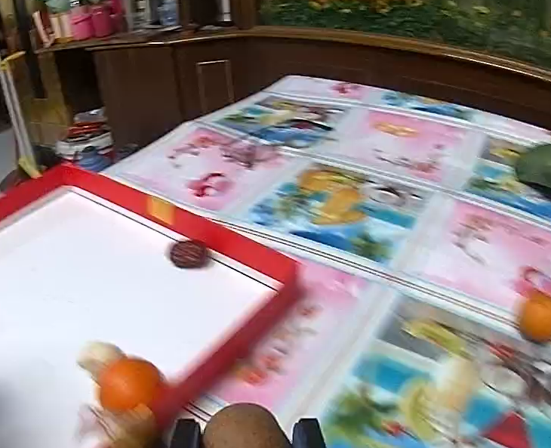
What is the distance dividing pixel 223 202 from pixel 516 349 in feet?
0.86

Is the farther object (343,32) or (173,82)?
(173,82)

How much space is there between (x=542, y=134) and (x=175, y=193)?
0.43 meters

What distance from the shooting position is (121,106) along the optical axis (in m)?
1.69

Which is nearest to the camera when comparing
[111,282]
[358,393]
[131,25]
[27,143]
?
[358,393]

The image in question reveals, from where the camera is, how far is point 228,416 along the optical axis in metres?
0.11

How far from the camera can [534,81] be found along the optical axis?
1031 mm

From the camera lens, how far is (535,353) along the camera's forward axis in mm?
241

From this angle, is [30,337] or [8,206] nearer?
[30,337]

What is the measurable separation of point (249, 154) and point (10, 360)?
0.31 metres

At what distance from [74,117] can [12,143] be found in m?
1.38

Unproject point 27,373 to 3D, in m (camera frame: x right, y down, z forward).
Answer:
(-0.142, 0.080, 0.227)

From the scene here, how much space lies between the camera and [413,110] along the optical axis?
0.55 m

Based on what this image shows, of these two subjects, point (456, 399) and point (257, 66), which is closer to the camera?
point (456, 399)

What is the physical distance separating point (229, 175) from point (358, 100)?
0.24m

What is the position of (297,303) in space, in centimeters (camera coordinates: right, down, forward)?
(1.3, 4.9, 28.5)

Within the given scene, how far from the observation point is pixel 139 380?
0.20 m

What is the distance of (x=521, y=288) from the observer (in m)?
0.29

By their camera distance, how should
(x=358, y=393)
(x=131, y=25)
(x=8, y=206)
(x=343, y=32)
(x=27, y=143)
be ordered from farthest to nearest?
1. (x=27, y=143)
2. (x=131, y=25)
3. (x=343, y=32)
4. (x=8, y=206)
5. (x=358, y=393)

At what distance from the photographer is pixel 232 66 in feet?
4.92

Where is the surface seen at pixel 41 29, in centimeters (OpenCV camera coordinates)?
(-98.3, -90.4, 173.7)

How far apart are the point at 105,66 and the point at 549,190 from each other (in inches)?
63.27

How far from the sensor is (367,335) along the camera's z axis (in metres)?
0.26
